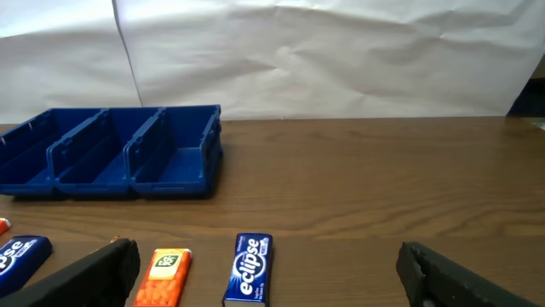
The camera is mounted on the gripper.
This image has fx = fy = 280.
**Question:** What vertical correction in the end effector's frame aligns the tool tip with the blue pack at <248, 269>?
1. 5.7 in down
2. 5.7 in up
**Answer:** 1.

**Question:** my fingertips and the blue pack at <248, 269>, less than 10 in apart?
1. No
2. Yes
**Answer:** 2.

